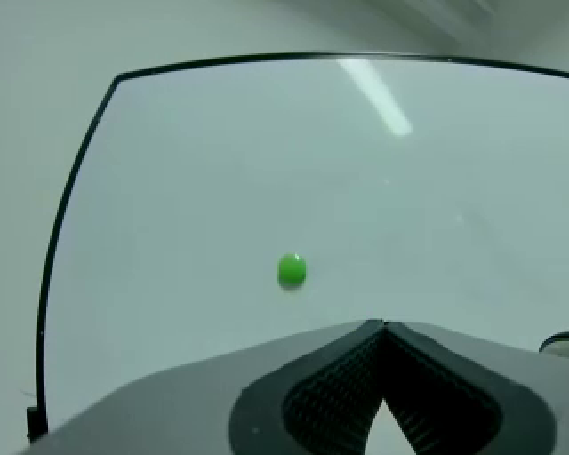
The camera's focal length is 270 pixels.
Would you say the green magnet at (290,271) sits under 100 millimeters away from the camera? no
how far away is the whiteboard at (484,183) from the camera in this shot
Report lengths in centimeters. Its depth is about 27.5 centimeters.
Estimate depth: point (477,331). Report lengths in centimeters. It's about 22.8 centimeters away.
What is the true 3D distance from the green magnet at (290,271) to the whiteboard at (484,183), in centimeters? About 26.7 centimeters, straight-line.
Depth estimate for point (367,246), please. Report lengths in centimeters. Looks like 28.8 centimeters.
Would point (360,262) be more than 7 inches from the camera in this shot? yes
